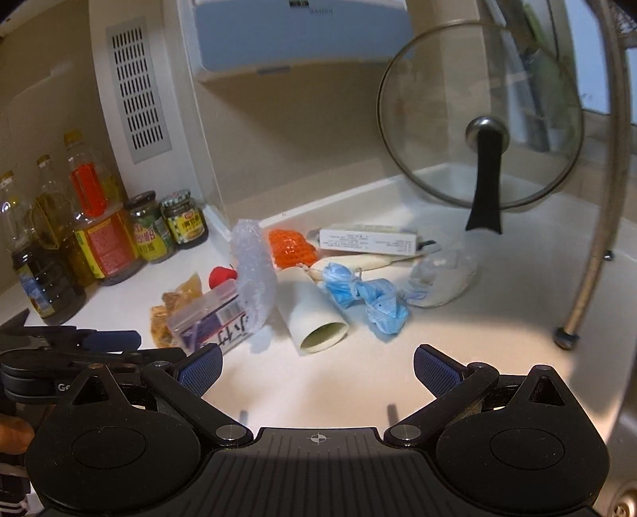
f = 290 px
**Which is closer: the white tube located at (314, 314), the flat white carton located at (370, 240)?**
white tube

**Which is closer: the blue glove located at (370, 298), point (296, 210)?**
blue glove located at (370, 298)

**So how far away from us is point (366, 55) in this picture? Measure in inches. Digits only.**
11.6

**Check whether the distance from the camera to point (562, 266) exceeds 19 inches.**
Nope

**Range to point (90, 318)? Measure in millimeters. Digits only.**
381

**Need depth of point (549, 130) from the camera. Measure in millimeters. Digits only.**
369

